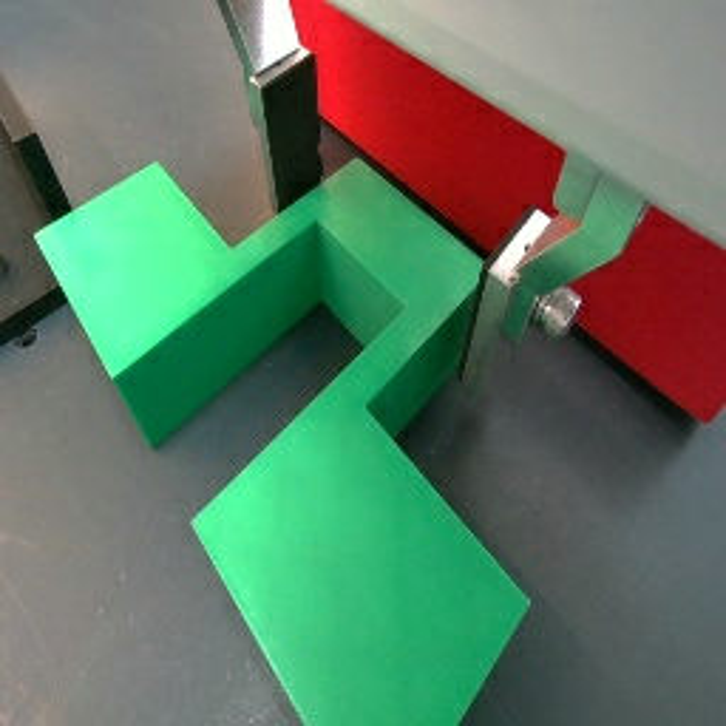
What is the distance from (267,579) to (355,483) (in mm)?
25

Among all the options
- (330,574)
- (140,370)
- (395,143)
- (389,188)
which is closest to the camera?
(330,574)

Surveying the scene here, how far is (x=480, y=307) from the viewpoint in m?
0.120

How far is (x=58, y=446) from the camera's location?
0.142 metres

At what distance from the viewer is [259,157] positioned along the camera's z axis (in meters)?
0.214

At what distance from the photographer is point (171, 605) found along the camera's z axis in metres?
0.119

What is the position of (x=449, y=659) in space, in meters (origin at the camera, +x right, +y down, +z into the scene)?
(0.018, 0.044, 0.086)

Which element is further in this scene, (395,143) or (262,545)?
(395,143)

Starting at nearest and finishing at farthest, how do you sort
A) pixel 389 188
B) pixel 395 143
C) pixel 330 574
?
pixel 330 574, pixel 389 188, pixel 395 143

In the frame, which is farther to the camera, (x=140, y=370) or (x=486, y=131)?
(x=486, y=131)

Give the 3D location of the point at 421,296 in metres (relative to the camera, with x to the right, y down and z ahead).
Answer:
(0.019, -0.015, 0.131)

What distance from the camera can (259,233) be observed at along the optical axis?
0.143 metres

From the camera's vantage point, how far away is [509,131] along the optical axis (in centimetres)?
14.8

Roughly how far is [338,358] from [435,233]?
1.82 inches

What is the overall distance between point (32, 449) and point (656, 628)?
188 millimetres

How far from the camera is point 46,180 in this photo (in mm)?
147

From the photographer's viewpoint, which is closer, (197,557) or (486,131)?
(197,557)

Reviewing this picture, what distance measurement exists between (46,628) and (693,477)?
190mm

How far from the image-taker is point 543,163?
143mm

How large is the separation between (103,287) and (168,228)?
0.98 inches

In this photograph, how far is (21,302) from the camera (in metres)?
0.162

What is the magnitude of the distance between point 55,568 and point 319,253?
0.108 meters

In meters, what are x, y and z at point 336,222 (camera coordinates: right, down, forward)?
(-0.006, -0.036, 0.150)
